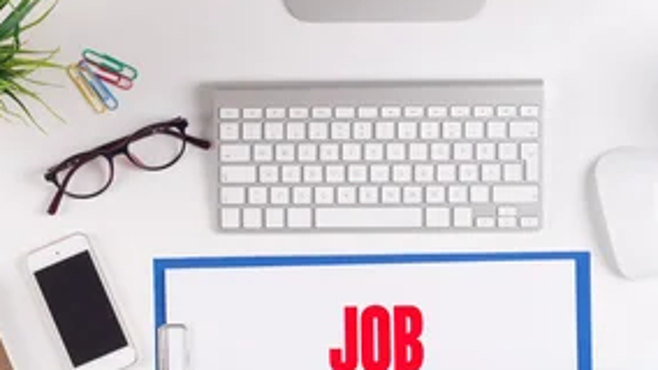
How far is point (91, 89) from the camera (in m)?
0.99
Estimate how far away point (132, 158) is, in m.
1.00
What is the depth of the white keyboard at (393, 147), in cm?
99.3
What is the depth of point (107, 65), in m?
0.99
